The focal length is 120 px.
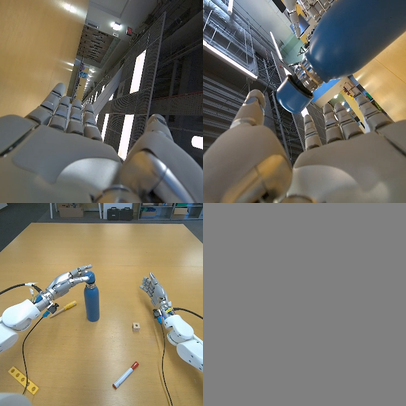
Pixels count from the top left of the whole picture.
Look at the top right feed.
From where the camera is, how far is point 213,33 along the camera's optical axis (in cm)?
383.5

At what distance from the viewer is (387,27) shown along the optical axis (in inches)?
4.37

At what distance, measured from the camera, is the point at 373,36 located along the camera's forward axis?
0.113m

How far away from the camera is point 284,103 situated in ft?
0.491

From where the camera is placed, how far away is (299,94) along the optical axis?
14.5 cm

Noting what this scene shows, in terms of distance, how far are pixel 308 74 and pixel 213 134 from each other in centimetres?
324.2

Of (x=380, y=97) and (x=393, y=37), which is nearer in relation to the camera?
(x=393, y=37)

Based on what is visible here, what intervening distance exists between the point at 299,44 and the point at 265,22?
162.0cm

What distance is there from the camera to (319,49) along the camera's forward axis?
0.412 feet

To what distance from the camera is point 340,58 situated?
0.400ft

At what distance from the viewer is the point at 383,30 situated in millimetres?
112

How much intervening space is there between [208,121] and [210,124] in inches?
2.47

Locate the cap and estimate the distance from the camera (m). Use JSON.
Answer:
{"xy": [291, 96], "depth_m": 0.147}

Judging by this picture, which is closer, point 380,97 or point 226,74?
point 380,97

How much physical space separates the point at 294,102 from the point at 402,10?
121mm

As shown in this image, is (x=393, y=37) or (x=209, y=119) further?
(x=209, y=119)

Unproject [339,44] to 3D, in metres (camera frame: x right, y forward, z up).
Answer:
(0.031, 0.116, 0.047)

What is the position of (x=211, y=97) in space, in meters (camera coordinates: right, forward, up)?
(-2.267, 2.981, 0.078)
